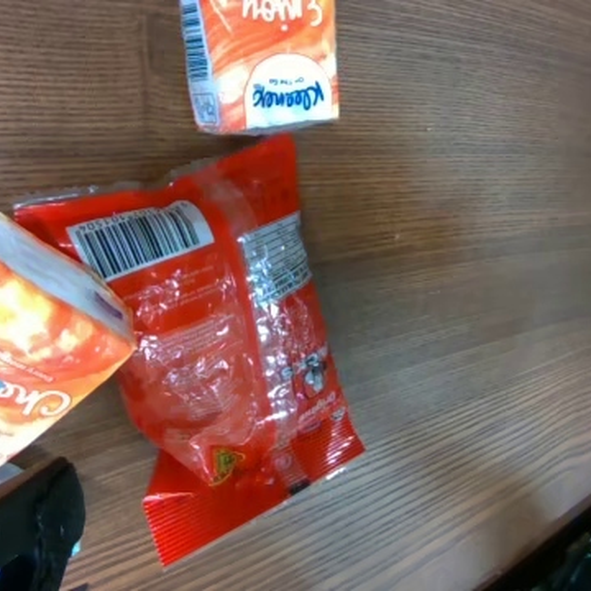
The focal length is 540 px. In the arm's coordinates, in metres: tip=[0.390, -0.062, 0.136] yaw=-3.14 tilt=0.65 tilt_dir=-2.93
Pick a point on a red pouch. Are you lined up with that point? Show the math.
Red pouch: at (192, 247)
Spot straight below the gripper: (145, 306)
Offset right in the picture ≈ 0.019 m
Offset up in the picture ≈ 0.018 m
Picture right, in the arm's axes = (cos(yaw), sin(yaw)) = (cos(-3.14), sin(-3.14)) = (-1.000, -0.002)
Picture up, in the arm's axes = (-sin(yaw), cos(yaw)) = (0.002, -1.000)
Move = offset right × picture right + offset up × picture up = 0.019 × (-1.000, -0.002) + 0.018 × (0.002, -1.000) = (-0.019, -0.018) m
New position = tip + move = (0.390, -0.062) + (-0.019, -0.018) = (0.371, -0.080) m
Distance to move = √((-0.019)² + (-0.018)²) = 0.026 m
Lined up (within 0.02 m)? 0.026 ≥ 0.02, so no
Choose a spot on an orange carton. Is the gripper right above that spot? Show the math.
Orange carton: at (4, 342)
Spot straight below the gripper: (145, 306)
Offset right in the picture ≈ -0.043 m
Offset up in the picture ≈ 0.001 m
Picture right, in the arm's axes = (cos(yaw), sin(yaw)) = (cos(-3.14), sin(-3.14)) = (-1.000, -0.002)
Picture up, in the arm's axes = (-sin(yaw), cos(yaw)) = (0.002, -1.000)
Move = offset right × picture right + offset up × picture up = -0.043 × (-1.000, -0.002) + 0.001 × (0.002, -1.000) = (0.043, -0.001) m
New position = tip + move = (0.390, -0.062) + (0.043, -0.001) = (0.433, -0.063) m
Distance to move = √(0.043² + (-0.001)²) = 0.043 m
Lined up (within 0.02 m)? 0.043 ≥ 0.02, so no
